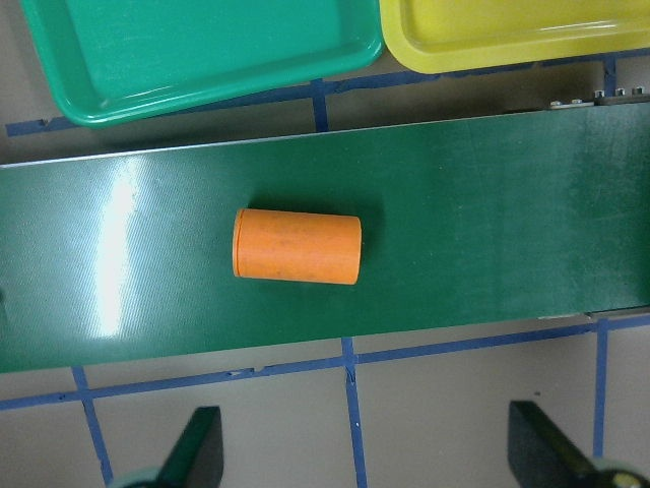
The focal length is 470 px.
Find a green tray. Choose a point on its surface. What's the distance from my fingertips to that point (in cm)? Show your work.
Where the fingertips would meet: at (361, 414), depth ≈ 16.0 cm
Green tray: at (123, 60), depth ≈ 36.2 cm
Ahead = object depth - fingertip depth = 36.2 - 16.0 = 20.2 cm
Right of the fingertips ≈ -16.8 cm
Down from the fingertips ≈ -19.9 cm
Distance = √(ahead² + right² + down²) = √(20.2² + (-16.8)² + (-19.9)²) = 33.0 cm
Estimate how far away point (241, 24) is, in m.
0.359
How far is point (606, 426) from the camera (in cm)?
46.6
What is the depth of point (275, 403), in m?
0.445
